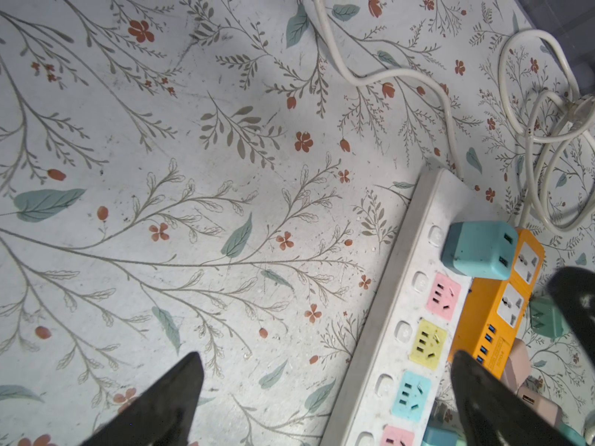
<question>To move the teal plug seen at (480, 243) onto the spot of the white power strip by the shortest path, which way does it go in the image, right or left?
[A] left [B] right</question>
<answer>A</answer>
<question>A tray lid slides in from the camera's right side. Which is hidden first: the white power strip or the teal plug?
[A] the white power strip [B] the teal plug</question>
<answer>B</answer>
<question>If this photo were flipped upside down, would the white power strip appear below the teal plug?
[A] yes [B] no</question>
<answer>B</answer>
